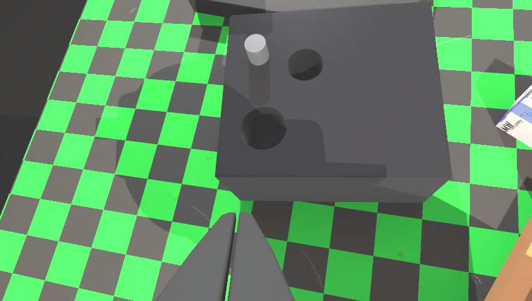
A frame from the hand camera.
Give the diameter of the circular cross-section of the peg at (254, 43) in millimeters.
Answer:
10mm.
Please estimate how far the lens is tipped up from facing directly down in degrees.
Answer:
22°.
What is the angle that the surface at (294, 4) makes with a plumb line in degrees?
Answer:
90°.
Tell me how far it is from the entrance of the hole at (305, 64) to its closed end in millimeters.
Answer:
19mm.
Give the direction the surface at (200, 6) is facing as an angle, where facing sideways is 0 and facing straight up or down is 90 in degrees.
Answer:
0°.
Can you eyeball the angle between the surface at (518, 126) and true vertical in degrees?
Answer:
0°.
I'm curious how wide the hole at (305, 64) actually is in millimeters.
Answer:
17mm.
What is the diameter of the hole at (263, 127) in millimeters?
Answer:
21mm.
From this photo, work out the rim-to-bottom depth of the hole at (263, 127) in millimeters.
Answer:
17mm.
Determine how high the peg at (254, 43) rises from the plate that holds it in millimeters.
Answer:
11mm.
